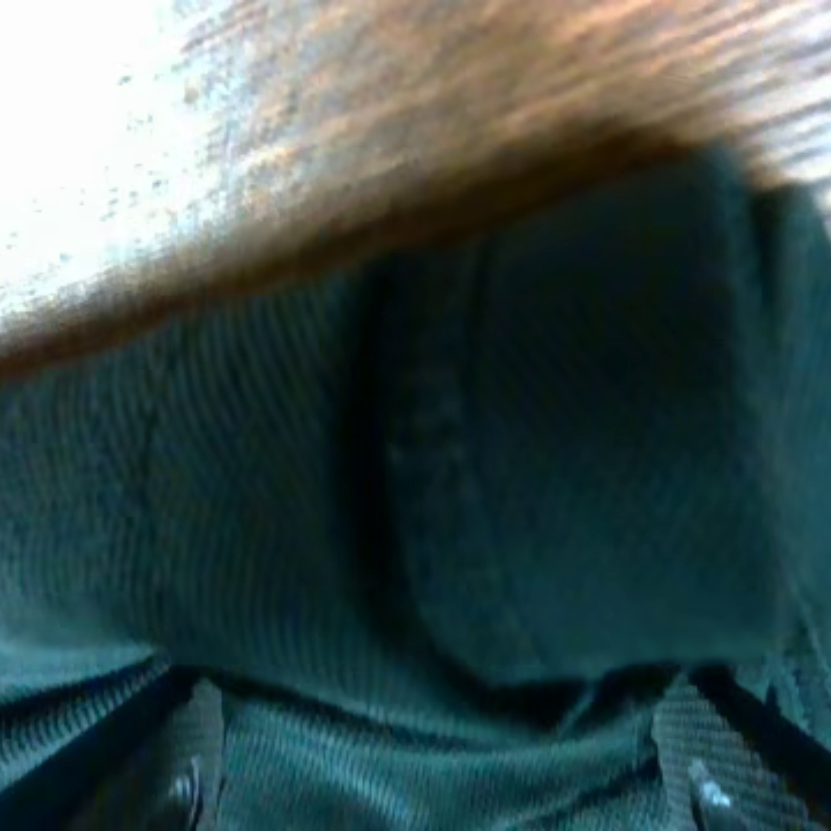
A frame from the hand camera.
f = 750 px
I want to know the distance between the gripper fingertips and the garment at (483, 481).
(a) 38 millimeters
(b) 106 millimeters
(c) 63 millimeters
a
